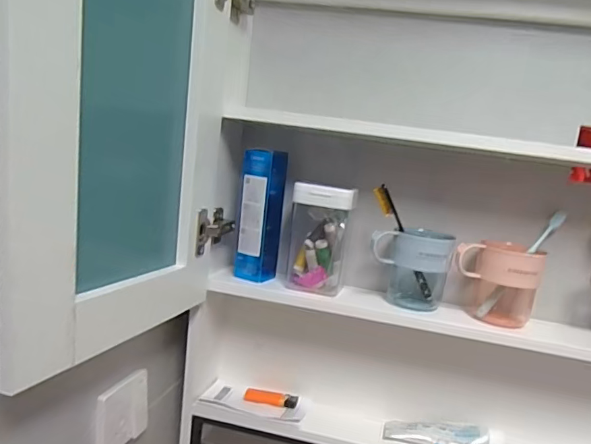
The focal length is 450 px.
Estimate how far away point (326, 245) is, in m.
0.61
